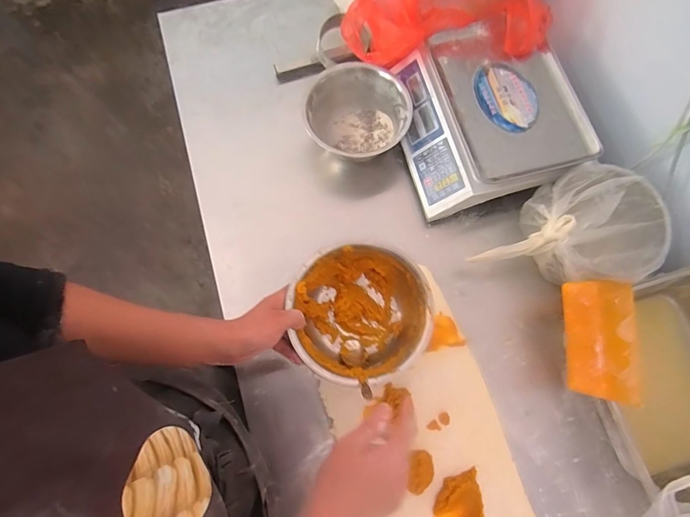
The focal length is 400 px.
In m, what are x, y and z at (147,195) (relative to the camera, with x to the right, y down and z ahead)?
(-0.803, -0.255, 1.666)

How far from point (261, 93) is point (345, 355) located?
0.641 m

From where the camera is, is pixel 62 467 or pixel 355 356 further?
pixel 355 356

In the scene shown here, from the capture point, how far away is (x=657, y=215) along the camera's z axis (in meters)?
0.650

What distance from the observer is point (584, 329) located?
1.985 ft

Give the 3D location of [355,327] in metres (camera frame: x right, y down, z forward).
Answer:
(0.018, 0.110, 0.632)

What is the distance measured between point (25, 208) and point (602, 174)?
2.197 metres

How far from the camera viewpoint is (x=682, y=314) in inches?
27.40

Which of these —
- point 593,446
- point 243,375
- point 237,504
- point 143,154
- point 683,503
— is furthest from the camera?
point 143,154

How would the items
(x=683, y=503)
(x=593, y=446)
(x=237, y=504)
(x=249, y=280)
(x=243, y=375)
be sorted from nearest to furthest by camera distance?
(x=237, y=504) → (x=683, y=503) → (x=593, y=446) → (x=243, y=375) → (x=249, y=280)

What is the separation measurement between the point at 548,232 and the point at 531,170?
120 millimetres

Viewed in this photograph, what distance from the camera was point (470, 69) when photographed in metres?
0.753

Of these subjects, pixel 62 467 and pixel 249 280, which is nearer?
pixel 62 467

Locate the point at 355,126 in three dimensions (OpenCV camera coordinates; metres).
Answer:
(0.024, -0.282, 0.854)

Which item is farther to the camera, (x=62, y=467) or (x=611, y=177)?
(x=611, y=177)

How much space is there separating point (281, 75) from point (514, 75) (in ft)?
1.600

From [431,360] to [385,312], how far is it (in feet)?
0.428

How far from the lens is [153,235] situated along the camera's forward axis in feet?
5.535

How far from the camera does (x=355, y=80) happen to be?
806 mm

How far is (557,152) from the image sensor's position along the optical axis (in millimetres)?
684

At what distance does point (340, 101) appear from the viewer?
0.827m

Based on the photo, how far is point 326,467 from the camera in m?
0.421

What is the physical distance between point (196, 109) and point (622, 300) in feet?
3.065
